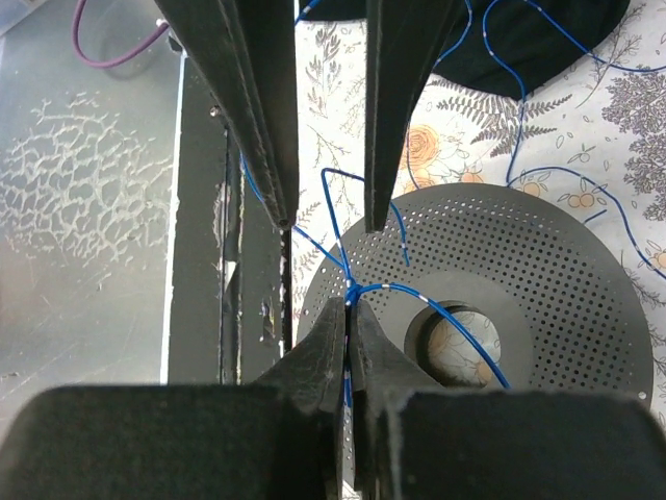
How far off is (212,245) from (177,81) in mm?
202

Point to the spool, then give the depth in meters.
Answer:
(552, 271), 0.244 meters

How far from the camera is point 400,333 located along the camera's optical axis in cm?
27.0

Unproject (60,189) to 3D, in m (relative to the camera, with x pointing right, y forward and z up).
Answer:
(-0.318, 0.538, 0.071)

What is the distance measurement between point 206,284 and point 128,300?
9.6 centimetres

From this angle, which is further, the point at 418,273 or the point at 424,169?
the point at 424,169

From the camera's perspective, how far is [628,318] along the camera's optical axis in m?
0.221

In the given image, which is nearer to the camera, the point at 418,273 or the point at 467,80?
the point at 418,273

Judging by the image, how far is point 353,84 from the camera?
40.4 centimetres

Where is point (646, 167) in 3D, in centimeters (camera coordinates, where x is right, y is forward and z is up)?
(21.1, 29.1, 5.6)

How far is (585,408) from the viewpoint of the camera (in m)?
0.032

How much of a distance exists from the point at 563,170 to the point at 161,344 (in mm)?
370

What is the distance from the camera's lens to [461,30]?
0.333 m

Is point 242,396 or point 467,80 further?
point 467,80

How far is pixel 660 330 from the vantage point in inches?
10.54

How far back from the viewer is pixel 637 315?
0.721 feet

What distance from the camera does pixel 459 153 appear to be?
0.348 metres

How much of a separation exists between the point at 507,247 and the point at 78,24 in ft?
2.072
